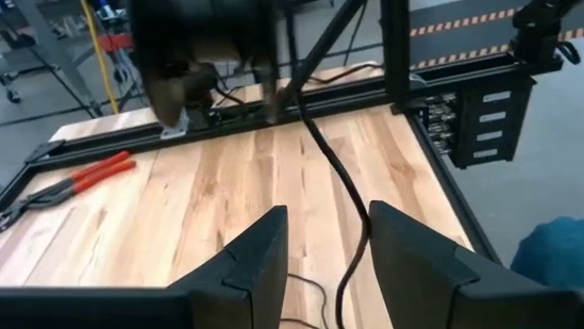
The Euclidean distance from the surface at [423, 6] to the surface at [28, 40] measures 364.9 cm.
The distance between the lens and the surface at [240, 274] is 6.3 cm.
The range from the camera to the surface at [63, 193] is 62.4 cm.
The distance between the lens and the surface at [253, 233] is 8.2 cm.
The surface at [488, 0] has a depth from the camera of 275.9 cm.
